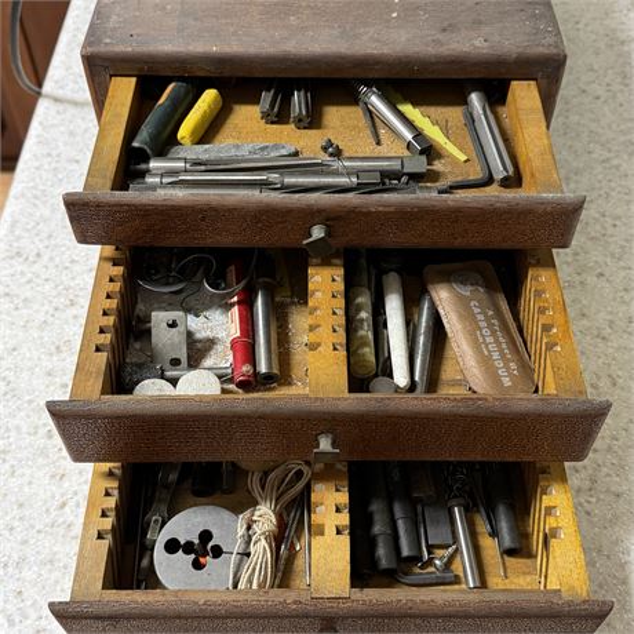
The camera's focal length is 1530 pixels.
1. What is the distance between the camera and the machinist tool at (285, 164) in cm? No need to be exact. Don't use digits.
eighty-one centimetres
2. The coiled white twine is less than 60 centimetres from camera, true? (Y/N)
N
3. I'd like to know the distance between the red metal cylinder at (240, 328) and the coiled white twine at (265, 523). [cm] No need to be exact. Don't use digits.
ten centimetres
4. How far is the metal tube at (266, 323) from where the picture was taken in cm? No need to be exact. Don't use digits.
seventy-nine centimetres
